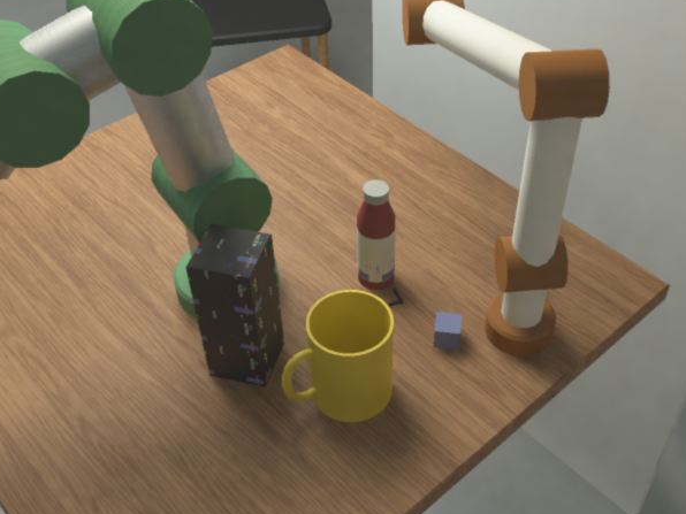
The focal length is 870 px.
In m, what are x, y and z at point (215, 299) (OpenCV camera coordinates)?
(-0.129, 0.044, 0.899)

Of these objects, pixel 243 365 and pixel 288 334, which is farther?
pixel 288 334

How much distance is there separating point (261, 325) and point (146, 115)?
24.6 centimetres

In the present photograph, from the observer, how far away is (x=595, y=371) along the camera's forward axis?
5.328 feet

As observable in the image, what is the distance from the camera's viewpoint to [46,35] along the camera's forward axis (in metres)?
0.778

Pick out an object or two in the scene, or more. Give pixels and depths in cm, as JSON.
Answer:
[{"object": "mug", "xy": [345, 375], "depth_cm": 89.1}, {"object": "box", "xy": [237, 304], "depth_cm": 89.5}, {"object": "block", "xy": [447, 330], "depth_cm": 99.8}, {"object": "bottle", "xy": [375, 237], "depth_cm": 102.3}]

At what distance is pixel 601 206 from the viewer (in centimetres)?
139.9

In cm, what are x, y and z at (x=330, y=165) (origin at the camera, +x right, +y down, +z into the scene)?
(-1.7, -13.4, 126.7)

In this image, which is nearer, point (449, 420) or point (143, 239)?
point (449, 420)

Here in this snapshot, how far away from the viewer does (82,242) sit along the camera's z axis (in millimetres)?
1165

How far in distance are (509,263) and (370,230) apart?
18.1cm

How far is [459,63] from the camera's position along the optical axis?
1499 millimetres

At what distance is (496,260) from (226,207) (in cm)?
30.4

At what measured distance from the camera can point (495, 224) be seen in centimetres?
116.7

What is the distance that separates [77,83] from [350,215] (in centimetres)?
48.1

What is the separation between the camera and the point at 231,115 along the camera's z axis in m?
1.359

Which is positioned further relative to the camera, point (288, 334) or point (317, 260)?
point (317, 260)

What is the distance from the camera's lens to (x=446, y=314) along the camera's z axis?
3.332 ft
